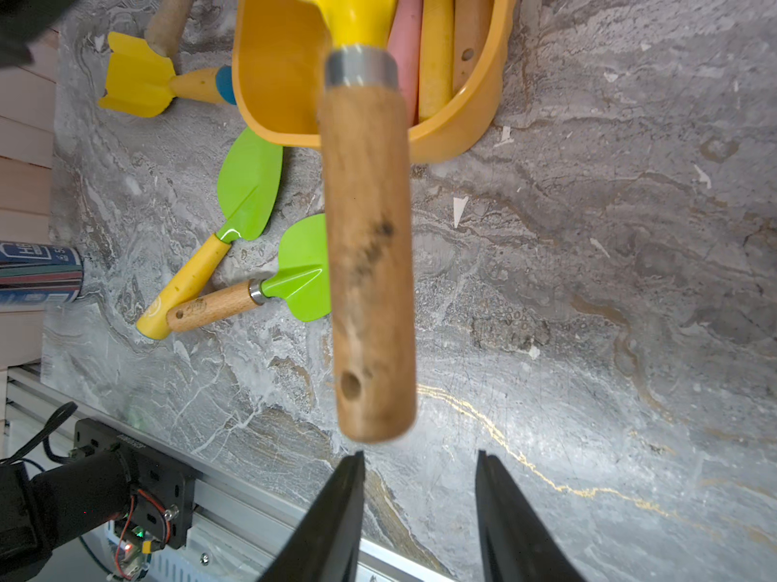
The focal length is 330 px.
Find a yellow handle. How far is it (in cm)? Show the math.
Location: (184, 287)
Opposite edges: (146, 335), (221, 241)
Size in pixels = sqrt((221 - 146)**2 + (335 - 241)**2) = 120 px
Actual size ~ 9.7 cm
Depth = focal length * actual size / size in pixels = 330 * 9.7 / 120 = 26.7 cm
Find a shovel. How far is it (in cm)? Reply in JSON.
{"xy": [248, 178], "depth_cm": 27.5}
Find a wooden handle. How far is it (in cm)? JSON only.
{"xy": [229, 301], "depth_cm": 26.0}
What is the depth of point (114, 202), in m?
0.365
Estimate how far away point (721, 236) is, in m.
0.161
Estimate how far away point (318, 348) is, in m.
0.256
